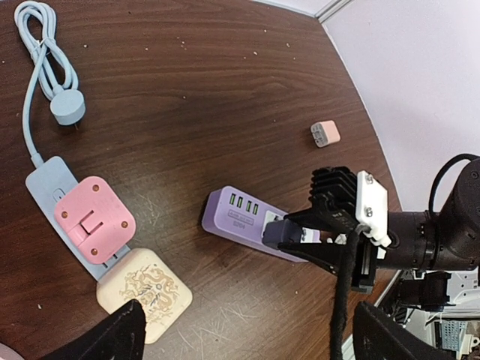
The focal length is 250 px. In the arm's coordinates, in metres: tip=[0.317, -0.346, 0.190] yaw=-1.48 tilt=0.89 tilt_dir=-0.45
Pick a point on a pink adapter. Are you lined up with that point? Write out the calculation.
Pink adapter: pixel (94, 217)
Spot straight below the gripper: (178, 291)
Error right in the picture ≈ -0.067 m
Error up in the picture ≈ 0.052 m
Picture right, in the arm's axes = (cos(yaw), sin(yaw)) = (cos(-1.48), sin(-1.48)) = (0.091, -0.996)
Picture up, in the arm's axes = (-sin(yaw), cos(yaw)) = (0.996, 0.091)
Move = error right × picture right + error up × picture up = -0.067 × (0.091, -0.996) + 0.052 × (0.996, 0.091) = (0.046, 0.071) m
Target = tip + move = (0.317, -0.346) + (0.046, 0.071) = (0.363, -0.275) m
Length of the move = √(0.046² + 0.071²) = 0.085 m
Lined up (within 0.02 m)? 0.085 ≥ 0.02, so no
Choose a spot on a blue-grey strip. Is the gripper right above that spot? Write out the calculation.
Blue-grey strip: pixel (49, 184)
Spot straight below the gripper: (178, 291)
Error right in the picture ≈ -0.116 m
Error up in the picture ≈ 0.078 m
Picture right, in the arm's axes = (cos(yaw), sin(yaw)) = (cos(-1.48), sin(-1.48)) = (0.091, -0.996)
Picture up, in the arm's axes = (-sin(yaw), cos(yaw)) = (0.996, 0.091)
Move = error right × picture right + error up × picture up = -0.116 × (0.091, -0.996) + 0.078 × (0.996, 0.091) = (0.067, 0.123) m
Target = tip + move = (0.317, -0.346) + (0.067, 0.123) = (0.384, -0.223) m
Length of the move = √(0.067² + 0.123²) = 0.140 m
Lined up (within 0.02 m)? 0.140 ≥ 0.02, so no
